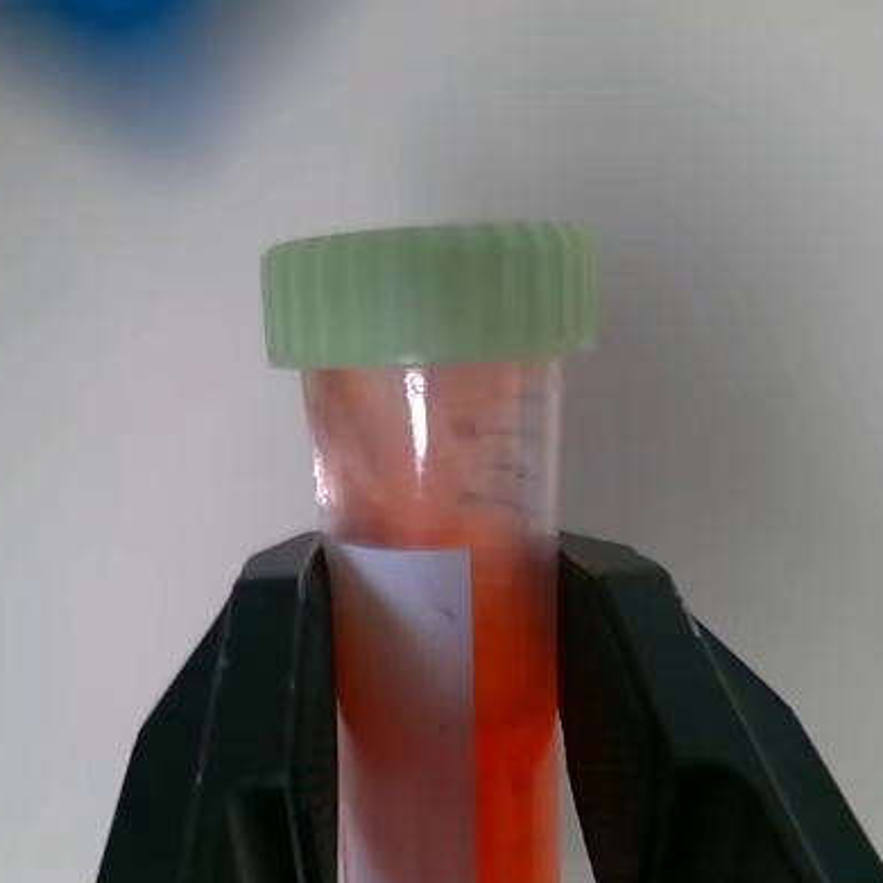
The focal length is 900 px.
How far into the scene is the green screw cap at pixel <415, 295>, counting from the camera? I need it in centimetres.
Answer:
7.8 cm
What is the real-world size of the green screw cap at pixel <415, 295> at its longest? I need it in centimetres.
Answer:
3.2 cm
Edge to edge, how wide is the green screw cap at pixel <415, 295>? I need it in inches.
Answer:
0.5 in
